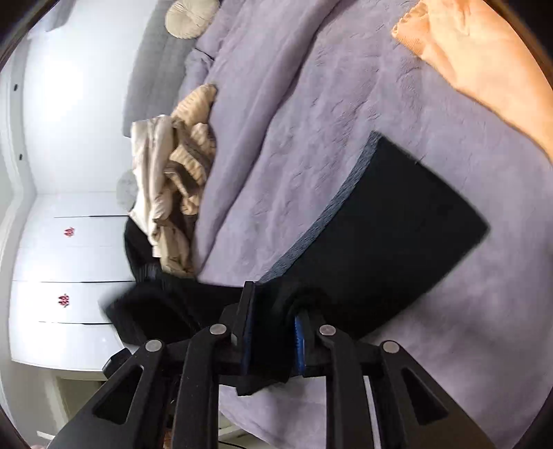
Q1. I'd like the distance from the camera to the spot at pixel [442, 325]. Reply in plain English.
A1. Seen from the camera, the spot at pixel [442, 325] lies at a depth of 4.5 inches.

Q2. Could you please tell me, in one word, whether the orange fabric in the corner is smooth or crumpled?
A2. Crumpled

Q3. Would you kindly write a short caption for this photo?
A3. A robotic gripper reaches over a black cloth on a greyish-purple fabric surface.

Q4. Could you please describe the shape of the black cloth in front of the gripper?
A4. It is roughly rectangular.

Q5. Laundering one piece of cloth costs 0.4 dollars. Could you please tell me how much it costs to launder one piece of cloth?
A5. It costs 0.4 dollars to launder one piece of cloth.

